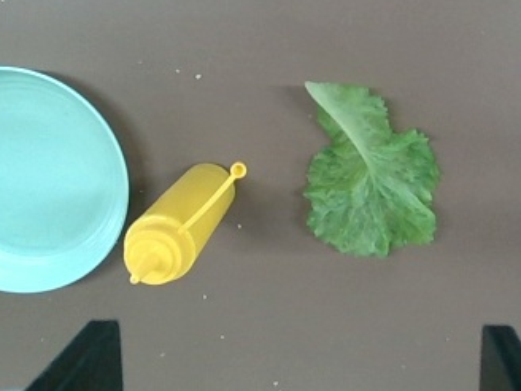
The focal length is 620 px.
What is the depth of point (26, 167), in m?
0.534
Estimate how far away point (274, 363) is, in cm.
57.1
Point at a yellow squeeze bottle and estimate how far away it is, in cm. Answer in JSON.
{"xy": [164, 240], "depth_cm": 38.9}
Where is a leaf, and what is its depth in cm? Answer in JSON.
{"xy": [372, 183], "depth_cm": 52.2}
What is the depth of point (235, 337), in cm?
56.6
